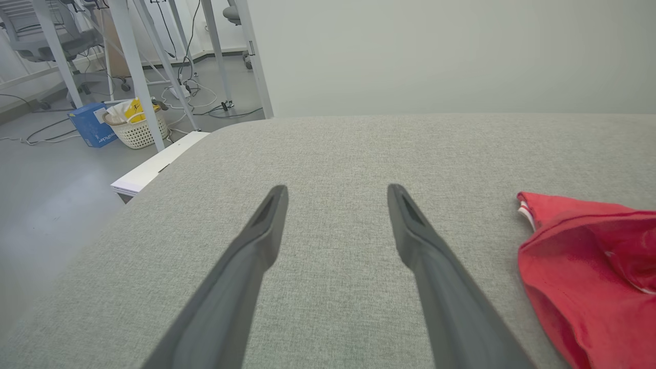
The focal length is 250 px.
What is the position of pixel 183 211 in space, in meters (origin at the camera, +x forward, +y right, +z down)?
(0.286, -0.168, 0.042)

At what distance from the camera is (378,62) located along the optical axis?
614 mm

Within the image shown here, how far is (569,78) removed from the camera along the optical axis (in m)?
0.55

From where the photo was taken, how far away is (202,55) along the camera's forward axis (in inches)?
110.81

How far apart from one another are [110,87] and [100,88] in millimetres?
418

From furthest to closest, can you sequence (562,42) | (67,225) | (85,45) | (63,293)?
(85,45) > (67,225) > (562,42) > (63,293)

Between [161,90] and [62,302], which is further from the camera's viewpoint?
[161,90]

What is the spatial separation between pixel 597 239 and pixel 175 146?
1.02 meters

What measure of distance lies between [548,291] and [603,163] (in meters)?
0.22

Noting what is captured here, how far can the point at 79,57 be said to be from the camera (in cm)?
237.8

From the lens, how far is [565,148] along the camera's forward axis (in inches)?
11.70

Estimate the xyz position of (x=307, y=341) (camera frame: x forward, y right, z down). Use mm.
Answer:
(171, -14, 115)

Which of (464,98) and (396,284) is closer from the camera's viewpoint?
(396,284)

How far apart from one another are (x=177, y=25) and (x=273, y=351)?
2643 millimetres

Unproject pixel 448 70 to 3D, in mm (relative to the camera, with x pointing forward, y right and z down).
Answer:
(594, 286, -249)

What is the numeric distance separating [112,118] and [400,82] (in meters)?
1.51

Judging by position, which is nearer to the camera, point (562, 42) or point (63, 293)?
point (63, 293)

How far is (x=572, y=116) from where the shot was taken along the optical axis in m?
0.38

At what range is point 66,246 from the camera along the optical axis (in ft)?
2.93

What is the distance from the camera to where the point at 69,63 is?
7.026 ft

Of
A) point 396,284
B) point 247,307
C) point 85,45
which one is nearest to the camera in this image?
point 247,307

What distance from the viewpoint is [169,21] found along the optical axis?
2.22m

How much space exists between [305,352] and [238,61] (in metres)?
3.15
